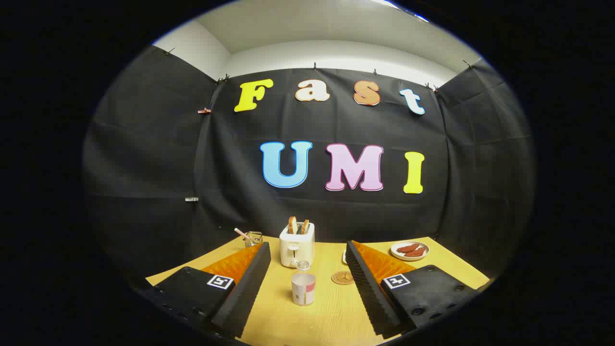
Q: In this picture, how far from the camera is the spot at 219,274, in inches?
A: 2.9 in
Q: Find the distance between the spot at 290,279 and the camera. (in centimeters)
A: 42.3 cm
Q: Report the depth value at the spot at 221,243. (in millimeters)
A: 847 mm
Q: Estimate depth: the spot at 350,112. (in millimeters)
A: 892 mm
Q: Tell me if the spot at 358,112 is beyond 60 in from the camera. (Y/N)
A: N
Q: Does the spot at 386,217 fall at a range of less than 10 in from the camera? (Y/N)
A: N
